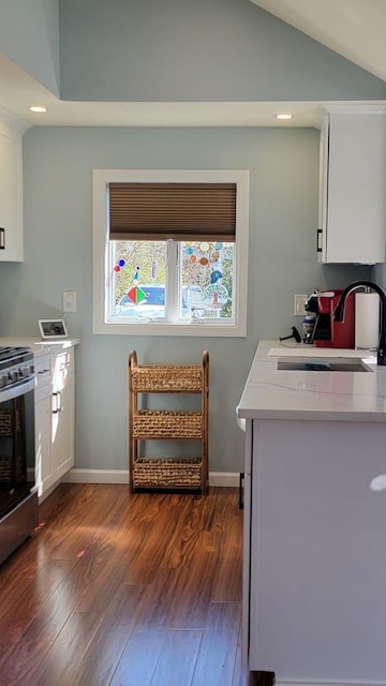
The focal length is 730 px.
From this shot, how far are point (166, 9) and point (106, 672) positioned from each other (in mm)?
3170

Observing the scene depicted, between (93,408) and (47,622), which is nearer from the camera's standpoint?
(47,622)

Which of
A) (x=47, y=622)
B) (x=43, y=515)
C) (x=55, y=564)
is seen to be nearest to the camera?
(x=47, y=622)

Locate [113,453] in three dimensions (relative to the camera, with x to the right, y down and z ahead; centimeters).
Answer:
(-50, 69, 458)

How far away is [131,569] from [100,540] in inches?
15.6

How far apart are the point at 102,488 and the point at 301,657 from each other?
2.51m

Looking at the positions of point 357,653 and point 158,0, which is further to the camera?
point 158,0

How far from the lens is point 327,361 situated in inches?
138

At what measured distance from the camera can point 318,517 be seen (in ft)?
6.89

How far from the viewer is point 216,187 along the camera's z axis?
4.42 meters

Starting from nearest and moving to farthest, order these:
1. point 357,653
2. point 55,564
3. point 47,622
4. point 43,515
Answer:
point 357,653 < point 47,622 < point 55,564 < point 43,515

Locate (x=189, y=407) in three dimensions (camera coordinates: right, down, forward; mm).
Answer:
(-21, 399, 4508)

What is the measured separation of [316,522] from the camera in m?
2.10

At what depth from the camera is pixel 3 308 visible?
4.57 m

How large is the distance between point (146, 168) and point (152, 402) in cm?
143

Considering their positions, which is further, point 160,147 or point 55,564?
point 160,147

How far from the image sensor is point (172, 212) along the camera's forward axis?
4.45m

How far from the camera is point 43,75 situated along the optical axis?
353 cm

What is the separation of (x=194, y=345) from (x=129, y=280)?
0.59m

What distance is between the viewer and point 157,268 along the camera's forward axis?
15.0 feet

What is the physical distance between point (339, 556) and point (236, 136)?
293cm

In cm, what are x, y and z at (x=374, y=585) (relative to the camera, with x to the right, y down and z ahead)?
(53, 70, 210)

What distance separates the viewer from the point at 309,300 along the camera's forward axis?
4215mm
